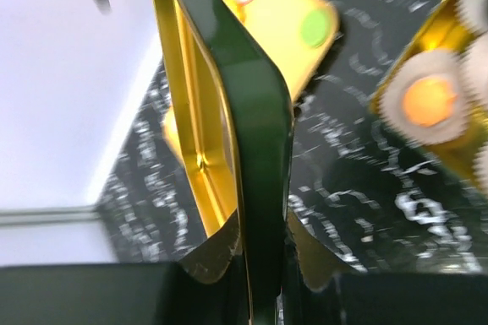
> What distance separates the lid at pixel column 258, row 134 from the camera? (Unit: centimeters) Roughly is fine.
7 centimeters.
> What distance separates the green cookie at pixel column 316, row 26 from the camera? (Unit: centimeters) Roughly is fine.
39 centimeters.
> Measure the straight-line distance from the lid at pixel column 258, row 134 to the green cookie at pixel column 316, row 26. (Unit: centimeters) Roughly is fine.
Best guess: 36 centimeters.
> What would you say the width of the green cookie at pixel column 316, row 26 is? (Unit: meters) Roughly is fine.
It measures about 0.04 meters.
